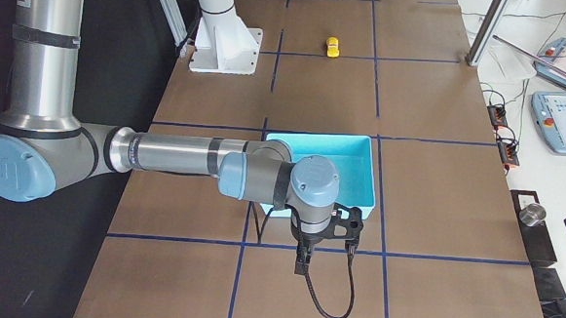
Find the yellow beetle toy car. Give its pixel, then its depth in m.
(332, 42), 1.475 m
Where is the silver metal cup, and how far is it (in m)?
(530, 215), 1.083 m
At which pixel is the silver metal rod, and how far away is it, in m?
(560, 70), 1.499 m
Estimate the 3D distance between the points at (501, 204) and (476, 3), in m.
1.219
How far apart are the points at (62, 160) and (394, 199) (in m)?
0.847
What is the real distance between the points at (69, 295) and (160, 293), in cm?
31.7
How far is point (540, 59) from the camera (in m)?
1.578
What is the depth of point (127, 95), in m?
1.271
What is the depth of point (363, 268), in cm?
98.3
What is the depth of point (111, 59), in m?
1.141
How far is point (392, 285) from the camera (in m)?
0.958
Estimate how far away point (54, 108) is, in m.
0.594
